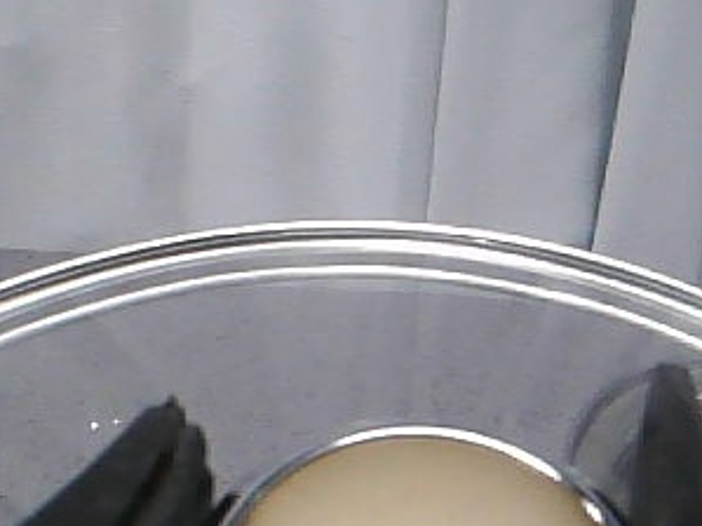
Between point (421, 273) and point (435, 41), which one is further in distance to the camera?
point (435, 41)

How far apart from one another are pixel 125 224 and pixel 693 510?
28.24 inches

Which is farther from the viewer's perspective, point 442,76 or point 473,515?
point 442,76

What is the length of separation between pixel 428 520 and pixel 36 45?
0.669 metres

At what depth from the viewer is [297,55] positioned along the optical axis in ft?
2.397

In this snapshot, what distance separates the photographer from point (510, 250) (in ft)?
0.801

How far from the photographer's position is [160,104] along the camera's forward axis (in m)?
0.749

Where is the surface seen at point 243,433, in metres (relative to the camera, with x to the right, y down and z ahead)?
(-0.058, 0.091, 0.627)

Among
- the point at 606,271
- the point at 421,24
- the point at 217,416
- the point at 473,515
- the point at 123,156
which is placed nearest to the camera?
the point at 473,515

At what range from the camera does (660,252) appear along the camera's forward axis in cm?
78.5

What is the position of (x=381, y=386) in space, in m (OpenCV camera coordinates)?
(0.018, 0.071, 0.665)

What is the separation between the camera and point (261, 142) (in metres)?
0.761

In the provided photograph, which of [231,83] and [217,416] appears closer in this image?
[217,416]

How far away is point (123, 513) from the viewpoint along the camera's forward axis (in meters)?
0.095

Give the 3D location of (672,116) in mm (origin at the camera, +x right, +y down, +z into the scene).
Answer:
(208, -95, 730)

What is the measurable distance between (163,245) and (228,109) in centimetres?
53.9

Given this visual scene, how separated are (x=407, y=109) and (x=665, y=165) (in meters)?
0.175

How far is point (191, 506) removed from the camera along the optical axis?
0.355 ft

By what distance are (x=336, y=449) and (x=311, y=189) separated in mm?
670

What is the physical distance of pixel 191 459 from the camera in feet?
0.362

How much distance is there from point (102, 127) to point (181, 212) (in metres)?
0.077

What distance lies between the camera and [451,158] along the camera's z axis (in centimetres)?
75.3

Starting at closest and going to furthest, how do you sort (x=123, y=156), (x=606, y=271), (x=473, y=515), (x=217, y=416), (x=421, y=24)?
(x=473, y=515), (x=606, y=271), (x=217, y=416), (x=421, y=24), (x=123, y=156)
